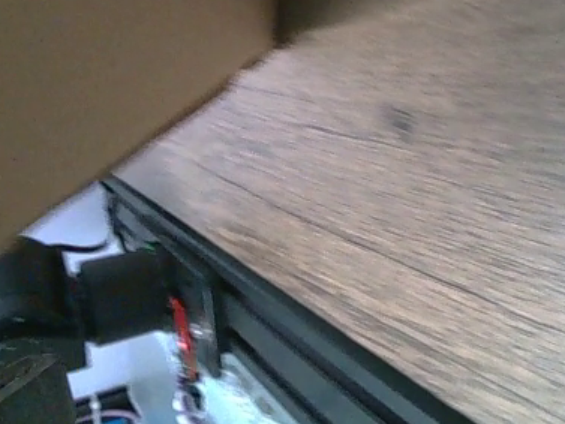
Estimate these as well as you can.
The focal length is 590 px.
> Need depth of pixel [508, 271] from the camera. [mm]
149 mm
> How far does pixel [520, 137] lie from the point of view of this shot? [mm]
137 mm
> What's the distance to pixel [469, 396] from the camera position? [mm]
172 mm
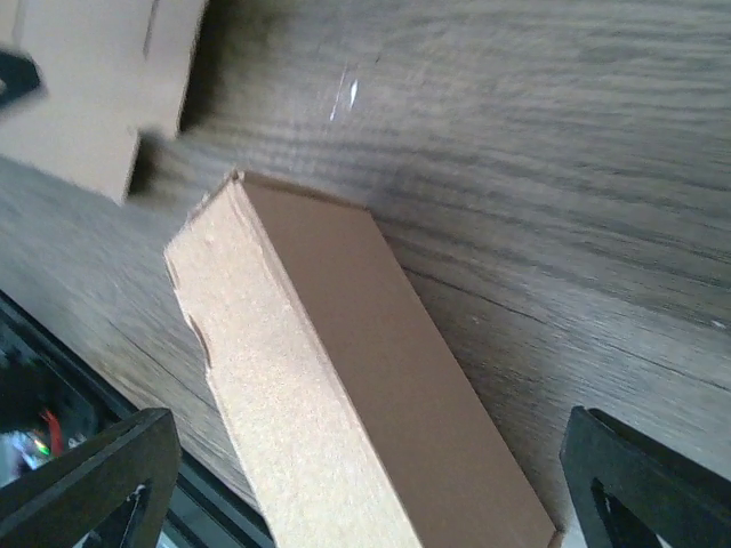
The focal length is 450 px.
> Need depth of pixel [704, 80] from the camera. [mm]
167 mm
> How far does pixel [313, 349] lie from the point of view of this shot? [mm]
146 mm
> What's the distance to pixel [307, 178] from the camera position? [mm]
267 mm
